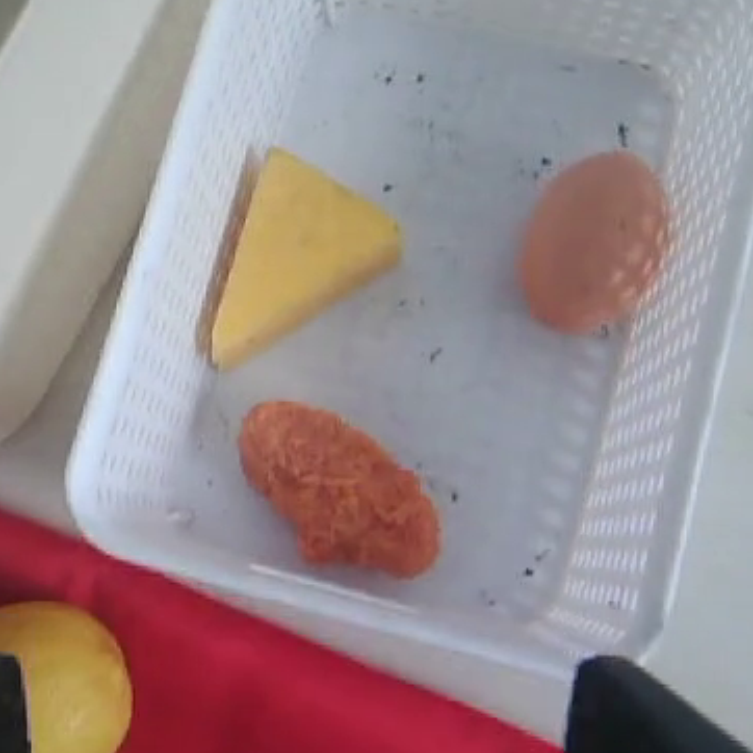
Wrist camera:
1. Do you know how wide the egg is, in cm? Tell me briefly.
4.0cm or so.
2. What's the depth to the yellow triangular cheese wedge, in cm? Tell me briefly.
Approximately 31.1cm.
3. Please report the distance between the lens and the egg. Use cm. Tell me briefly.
About 30.1cm from the camera.
